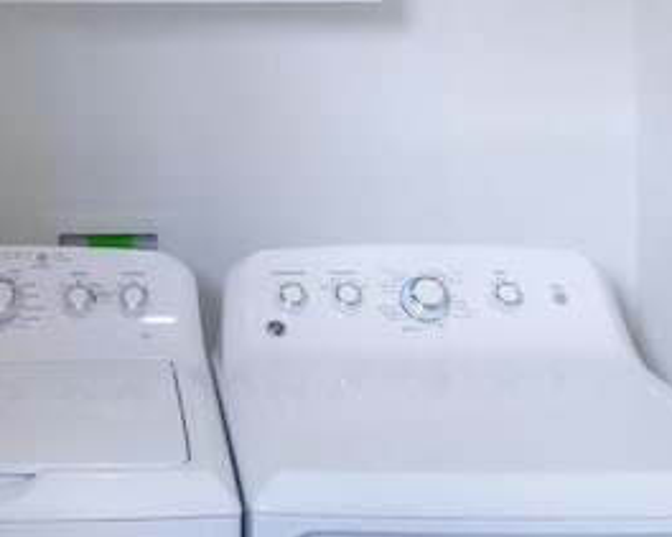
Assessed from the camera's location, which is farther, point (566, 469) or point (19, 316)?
point (19, 316)

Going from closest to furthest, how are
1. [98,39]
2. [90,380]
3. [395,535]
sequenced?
[395,535], [90,380], [98,39]

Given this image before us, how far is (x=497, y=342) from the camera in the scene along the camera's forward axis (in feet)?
5.62

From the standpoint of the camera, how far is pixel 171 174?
1.94 m

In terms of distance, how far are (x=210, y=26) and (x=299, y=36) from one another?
0.16 m

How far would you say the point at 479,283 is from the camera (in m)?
1.76

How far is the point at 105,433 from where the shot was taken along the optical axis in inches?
49.7

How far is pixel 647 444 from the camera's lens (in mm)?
1342

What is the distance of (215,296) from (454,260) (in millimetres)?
456

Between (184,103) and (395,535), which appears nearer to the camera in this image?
(395,535)

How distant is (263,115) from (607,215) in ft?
2.13

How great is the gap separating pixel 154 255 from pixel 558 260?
0.65 metres

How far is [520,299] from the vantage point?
175 centimetres

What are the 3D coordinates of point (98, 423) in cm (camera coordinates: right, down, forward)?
(-29, 19, 130)

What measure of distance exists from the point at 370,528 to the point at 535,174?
1.01m

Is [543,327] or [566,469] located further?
[543,327]

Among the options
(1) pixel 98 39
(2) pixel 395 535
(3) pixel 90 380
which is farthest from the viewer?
(1) pixel 98 39

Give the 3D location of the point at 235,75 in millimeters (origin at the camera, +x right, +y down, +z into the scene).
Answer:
(-183, -348, 1943)

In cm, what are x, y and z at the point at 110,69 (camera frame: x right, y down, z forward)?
(-40, -36, 191)

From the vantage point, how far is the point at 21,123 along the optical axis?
1896 millimetres

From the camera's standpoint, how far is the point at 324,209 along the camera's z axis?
1.99 m

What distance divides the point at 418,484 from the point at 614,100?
1.08 metres

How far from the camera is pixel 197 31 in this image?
193 centimetres
